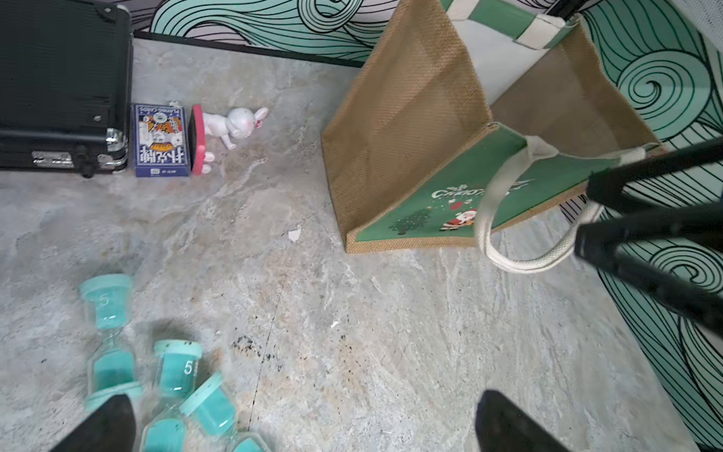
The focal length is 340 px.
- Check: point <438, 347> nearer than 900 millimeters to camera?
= Yep
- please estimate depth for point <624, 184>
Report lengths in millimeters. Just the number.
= 256
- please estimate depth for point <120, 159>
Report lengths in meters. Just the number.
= 0.326
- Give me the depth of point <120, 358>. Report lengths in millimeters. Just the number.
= 273
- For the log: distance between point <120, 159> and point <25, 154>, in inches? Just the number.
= 3.2
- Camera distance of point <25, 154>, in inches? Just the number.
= 10.9
